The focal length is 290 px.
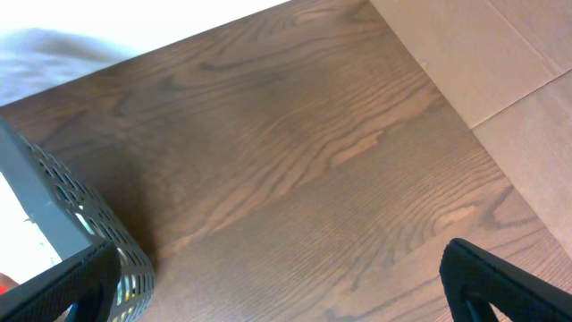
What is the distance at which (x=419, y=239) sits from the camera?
0.475 metres

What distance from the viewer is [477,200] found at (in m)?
0.503

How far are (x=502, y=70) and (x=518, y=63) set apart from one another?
2.4 cm

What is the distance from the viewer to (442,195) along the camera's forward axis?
1.641 ft

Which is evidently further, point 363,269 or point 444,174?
point 444,174

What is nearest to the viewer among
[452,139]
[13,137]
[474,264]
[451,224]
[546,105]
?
[474,264]

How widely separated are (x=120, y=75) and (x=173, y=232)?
0.300 meters

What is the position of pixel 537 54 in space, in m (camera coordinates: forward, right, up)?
(0.401, 0.355, 0.147)

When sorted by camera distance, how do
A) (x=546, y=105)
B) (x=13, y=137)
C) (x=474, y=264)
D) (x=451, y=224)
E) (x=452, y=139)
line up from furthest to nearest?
(x=452, y=139) > (x=451, y=224) > (x=546, y=105) > (x=13, y=137) > (x=474, y=264)

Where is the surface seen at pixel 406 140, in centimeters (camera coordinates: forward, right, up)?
(52.5, 22.3, 3.4)

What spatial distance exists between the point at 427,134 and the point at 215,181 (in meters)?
0.390

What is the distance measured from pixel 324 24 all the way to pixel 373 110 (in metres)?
0.209

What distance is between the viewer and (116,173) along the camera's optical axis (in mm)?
466

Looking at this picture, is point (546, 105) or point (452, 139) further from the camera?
point (452, 139)

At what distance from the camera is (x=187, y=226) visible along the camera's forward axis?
1.472 ft

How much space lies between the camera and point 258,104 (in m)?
0.524

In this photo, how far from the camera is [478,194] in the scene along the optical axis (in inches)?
19.92

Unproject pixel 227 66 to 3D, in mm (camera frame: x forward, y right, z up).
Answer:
(542, -105, 174)

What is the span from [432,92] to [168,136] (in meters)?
0.498

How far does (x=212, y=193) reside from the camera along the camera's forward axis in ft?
1.533

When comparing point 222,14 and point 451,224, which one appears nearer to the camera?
point 451,224

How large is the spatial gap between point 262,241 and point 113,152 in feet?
0.934

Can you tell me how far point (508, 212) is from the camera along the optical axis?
0.500 m
